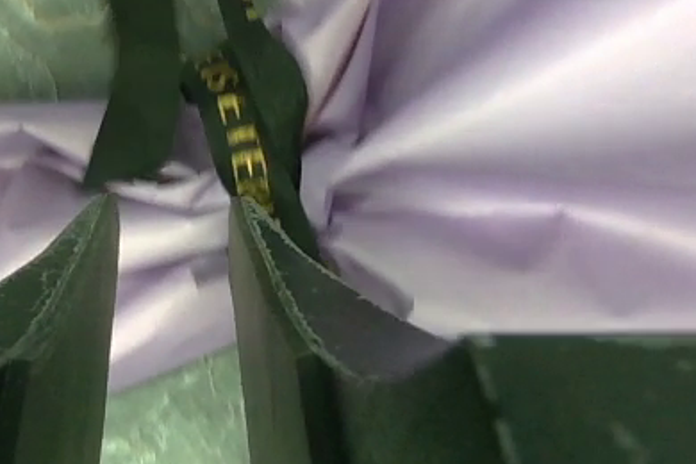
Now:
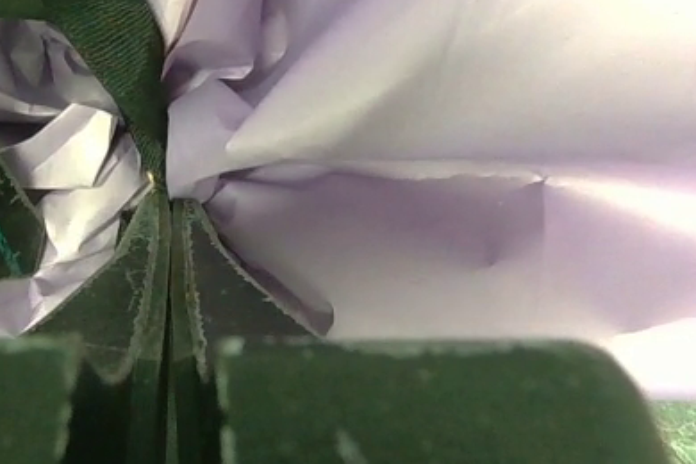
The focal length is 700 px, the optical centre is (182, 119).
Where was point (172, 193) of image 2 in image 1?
moved
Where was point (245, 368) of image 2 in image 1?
on the gripper
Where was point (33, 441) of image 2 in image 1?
on the gripper
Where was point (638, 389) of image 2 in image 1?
on the gripper
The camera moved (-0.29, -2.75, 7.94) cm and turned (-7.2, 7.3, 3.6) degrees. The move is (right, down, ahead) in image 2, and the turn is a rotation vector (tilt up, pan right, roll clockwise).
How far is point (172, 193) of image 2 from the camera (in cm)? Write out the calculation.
Same point in image 1: it moved, so can't triangulate
Estimated depth ~ 14.7 cm
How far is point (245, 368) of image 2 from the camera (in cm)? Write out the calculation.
Same point in image 1: it moves with the camera, so can't triangulate
Estimated depth ~ 3.4 cm
